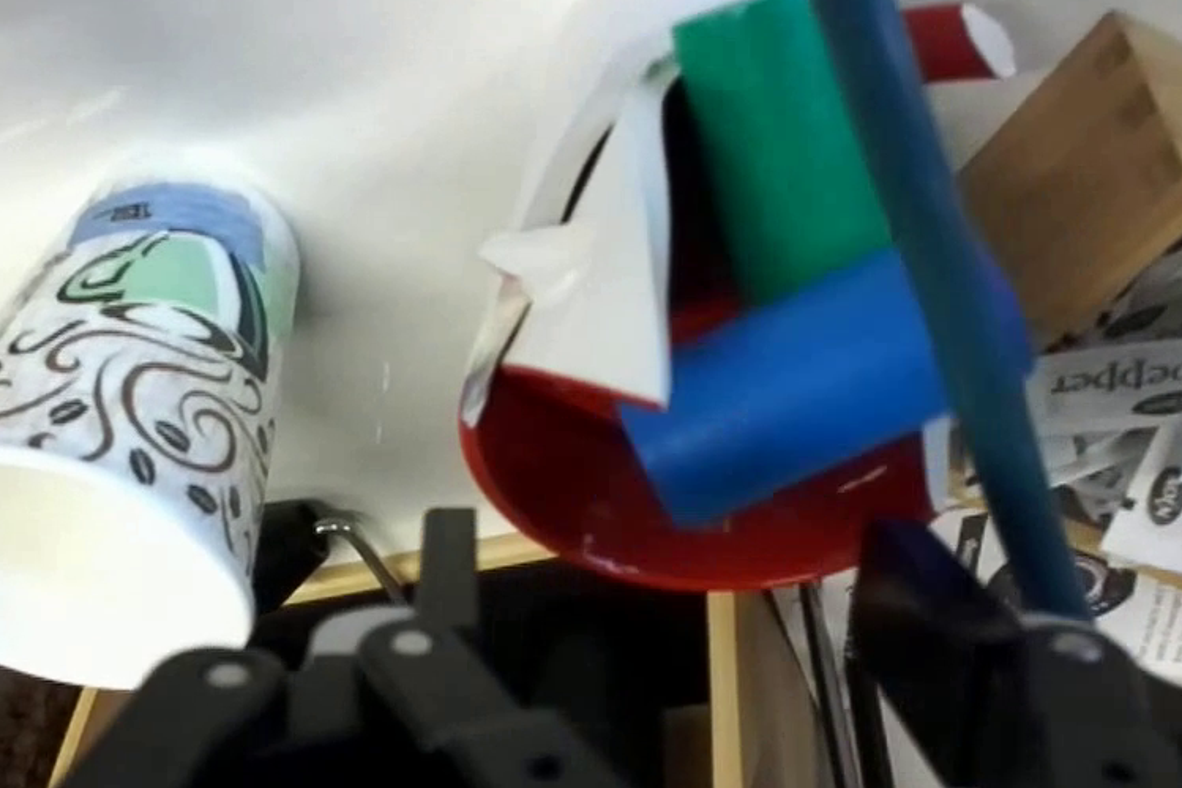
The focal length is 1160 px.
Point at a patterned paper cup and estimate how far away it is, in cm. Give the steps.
Position in the image: (48, 529)
Opposite edges: (32, 672), (94, 203)
Span in pixels = sqrt((94 - 32)**2 + (672 - 203)**2) = 473 px
True span ~ 11.7 cm
Depth = focal length * true span / span in pixels = 1160 * 11.7 / 473 = 28.7 cm
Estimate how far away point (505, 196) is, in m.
0.298
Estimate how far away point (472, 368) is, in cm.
19.6
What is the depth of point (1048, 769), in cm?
9.5
